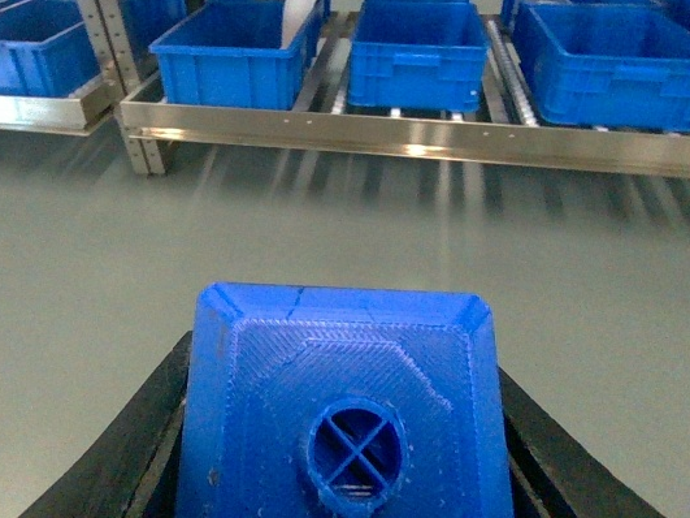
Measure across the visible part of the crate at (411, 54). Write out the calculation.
Actual size ≈ 30.9 cm
Endpoints: (352, 51), (484, 58)
Apparent size = √((484 − 352)² + (58 − 51)²) = 132 px
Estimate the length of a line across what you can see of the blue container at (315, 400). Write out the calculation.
Actual size ≈ 4.2 cm
Endpoints: (187, 400), (499, 400)
Apparent size = 499 − 187 = 312 px
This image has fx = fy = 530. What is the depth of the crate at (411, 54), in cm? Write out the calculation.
Depth = focal length × actual size / apparent size = 530 × 30.9 / 132 = 124.1 cm
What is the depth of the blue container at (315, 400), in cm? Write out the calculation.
Depth = focal length × actual size / apparent size = 530 × 4.2 / 312 = 7.1 cm
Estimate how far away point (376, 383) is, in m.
0.068
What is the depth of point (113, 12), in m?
1.370
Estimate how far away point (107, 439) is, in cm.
6.9
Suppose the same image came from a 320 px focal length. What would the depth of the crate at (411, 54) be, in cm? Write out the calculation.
Depth = focal length × actual size / apparent size = 320 × 30.9 / 132 = 74.9 cm
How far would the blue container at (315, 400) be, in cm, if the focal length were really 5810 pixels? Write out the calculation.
Depth = focal length × actual size / apparent size = 5810 × 4.2 / 312 = 78.2 cm
